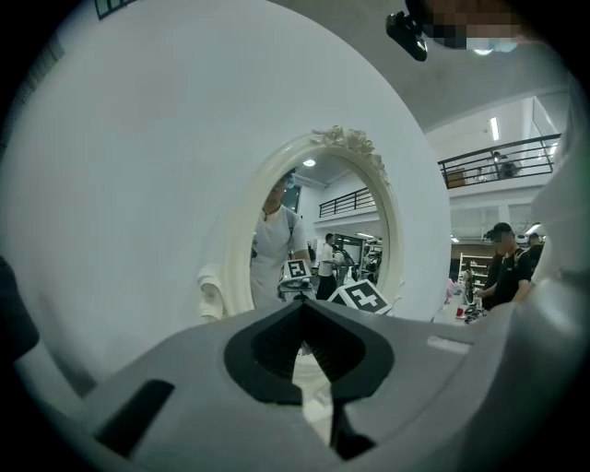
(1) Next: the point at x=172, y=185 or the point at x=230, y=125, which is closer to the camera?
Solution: the point at x=172, y=185
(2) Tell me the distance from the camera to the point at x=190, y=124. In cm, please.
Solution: 19.0 centimeters
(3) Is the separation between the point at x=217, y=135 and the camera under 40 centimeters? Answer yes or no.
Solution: yes
